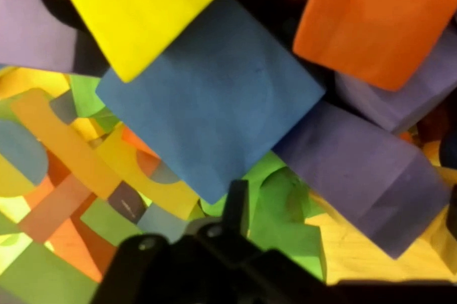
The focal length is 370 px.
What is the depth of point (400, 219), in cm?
14.4
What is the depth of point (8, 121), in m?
0.178
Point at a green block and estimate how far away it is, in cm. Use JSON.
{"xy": [41, 279], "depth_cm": 16.4}
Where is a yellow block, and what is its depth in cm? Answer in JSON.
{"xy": [137, 9], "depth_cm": 11.2}
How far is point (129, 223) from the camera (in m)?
0.207
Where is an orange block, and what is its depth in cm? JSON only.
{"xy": [376, 17], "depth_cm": 9.9}
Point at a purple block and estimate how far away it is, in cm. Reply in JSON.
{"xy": [369, 172], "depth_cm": 14.1}
